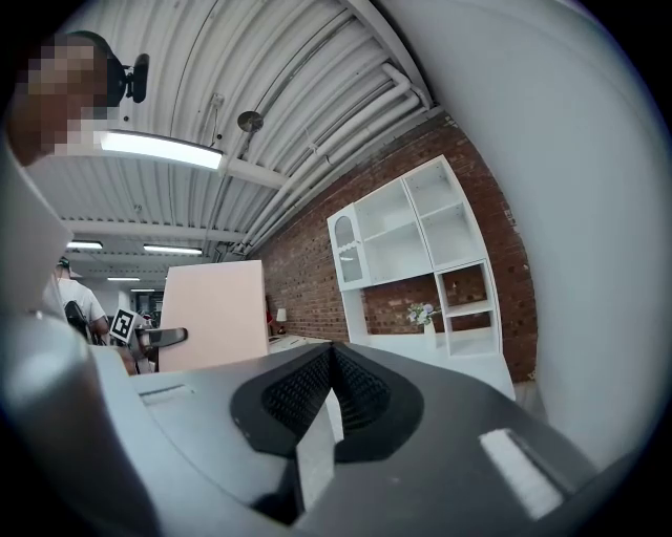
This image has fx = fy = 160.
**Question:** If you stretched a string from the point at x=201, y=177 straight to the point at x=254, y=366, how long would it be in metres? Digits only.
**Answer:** 2.60

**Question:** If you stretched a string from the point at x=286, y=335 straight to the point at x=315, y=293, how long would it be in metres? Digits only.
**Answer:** 1.01

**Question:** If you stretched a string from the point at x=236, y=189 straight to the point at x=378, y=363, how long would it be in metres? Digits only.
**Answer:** 2.69

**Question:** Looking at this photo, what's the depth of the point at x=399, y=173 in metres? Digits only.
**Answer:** 1.23

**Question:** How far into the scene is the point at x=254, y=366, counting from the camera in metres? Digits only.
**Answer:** 0.07

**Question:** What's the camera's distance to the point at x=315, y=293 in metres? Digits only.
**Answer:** 1.96

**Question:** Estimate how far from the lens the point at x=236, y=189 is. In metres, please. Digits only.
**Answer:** 1.98

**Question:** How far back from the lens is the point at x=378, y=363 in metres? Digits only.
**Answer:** 0.08

